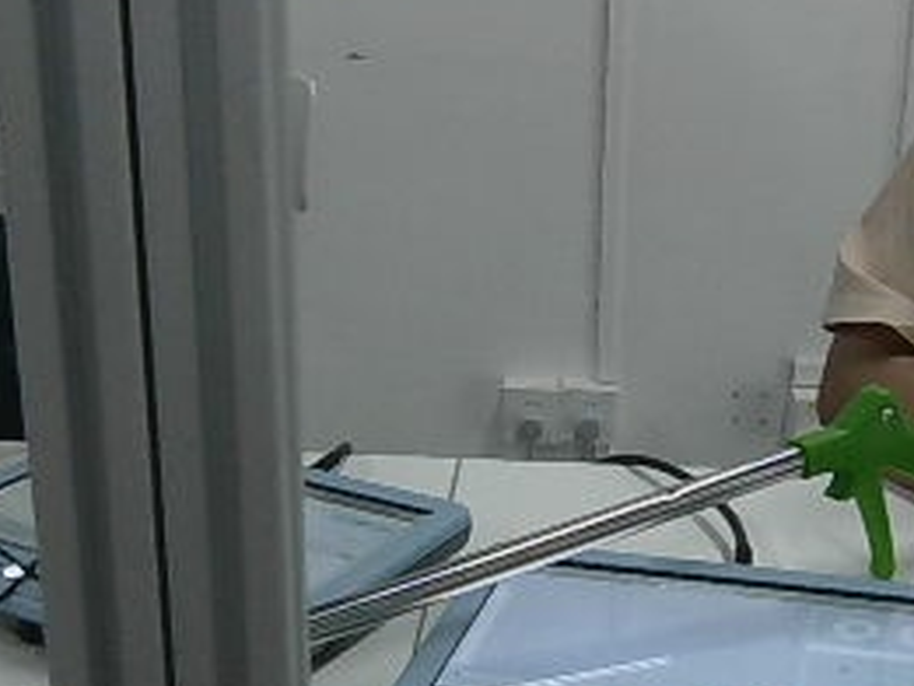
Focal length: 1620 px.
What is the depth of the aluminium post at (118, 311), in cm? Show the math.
True size ≈ 6.4 cm
Opposite edges: (18, 316), (291, 304)
Apparent size = √((291 − 18)² + (316 − 304)²) = 273 px
Depth = focal length × true size ÷ apparent size = 1620 × 6.4 ÷ 273 = 38.0 cm
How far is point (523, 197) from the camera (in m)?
2.331
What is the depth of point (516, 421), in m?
2.441
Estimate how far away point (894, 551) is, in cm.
99.3
